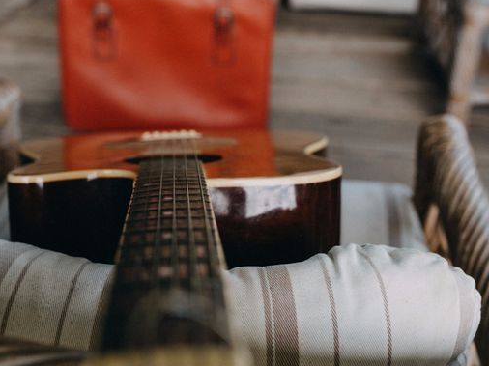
Is the suitcase clasp at (102, 31) small enough across to fit a 0.019 m opening? Yes or no?
No.
Report the depth value at the suitcase clasp at (102, 31). Give it in meters.
Around 2.0 m.
